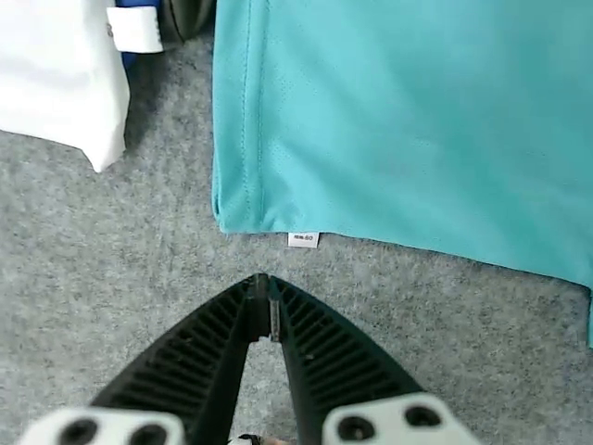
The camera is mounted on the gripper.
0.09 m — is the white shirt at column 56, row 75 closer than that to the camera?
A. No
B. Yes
A
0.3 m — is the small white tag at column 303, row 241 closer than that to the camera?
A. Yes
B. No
A
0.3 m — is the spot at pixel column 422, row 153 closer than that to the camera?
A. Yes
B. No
A
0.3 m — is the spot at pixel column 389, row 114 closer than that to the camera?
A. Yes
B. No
A
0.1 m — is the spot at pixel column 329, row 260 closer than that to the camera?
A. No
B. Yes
A
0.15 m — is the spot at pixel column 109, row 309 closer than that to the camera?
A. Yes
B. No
B
